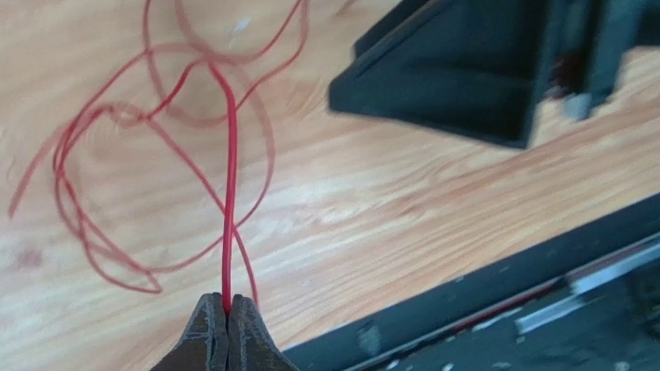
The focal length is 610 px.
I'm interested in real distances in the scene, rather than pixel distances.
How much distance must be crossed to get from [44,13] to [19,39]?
0.022 meters

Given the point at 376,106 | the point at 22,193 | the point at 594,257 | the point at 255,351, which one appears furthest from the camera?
the point at 594,257

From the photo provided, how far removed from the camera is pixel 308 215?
1.350 ft

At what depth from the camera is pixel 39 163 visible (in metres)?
0.345

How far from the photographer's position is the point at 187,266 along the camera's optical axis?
0.379 meters

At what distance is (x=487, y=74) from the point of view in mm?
233

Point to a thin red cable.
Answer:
[231,161]

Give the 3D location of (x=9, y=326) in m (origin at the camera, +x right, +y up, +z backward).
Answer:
(-0.193, -0.085, -0.336)

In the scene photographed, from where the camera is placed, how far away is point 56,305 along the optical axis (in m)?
0.347

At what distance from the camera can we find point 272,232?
402mm

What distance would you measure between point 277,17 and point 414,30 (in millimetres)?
192

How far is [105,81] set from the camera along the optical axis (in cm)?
36.1

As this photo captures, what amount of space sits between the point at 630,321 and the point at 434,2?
0.384 m

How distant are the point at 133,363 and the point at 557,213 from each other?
0.331 m

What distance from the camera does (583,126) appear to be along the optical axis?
49.7 cm

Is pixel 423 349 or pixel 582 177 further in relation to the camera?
pixel 582 177

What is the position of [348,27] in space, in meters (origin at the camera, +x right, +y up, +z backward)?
(0.010, 0.105, -0.424)

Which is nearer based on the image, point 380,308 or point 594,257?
point 380,308
